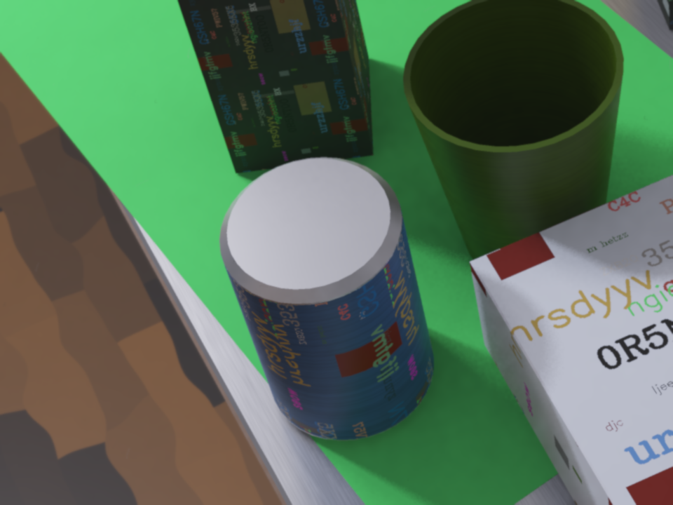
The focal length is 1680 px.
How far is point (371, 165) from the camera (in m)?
0.826
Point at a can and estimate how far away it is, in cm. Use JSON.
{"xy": [330, 297], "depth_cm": 64.6}
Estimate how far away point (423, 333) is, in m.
0.715
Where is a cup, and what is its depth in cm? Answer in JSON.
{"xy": [514, 102], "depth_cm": 76.7}
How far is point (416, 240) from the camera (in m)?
0.792
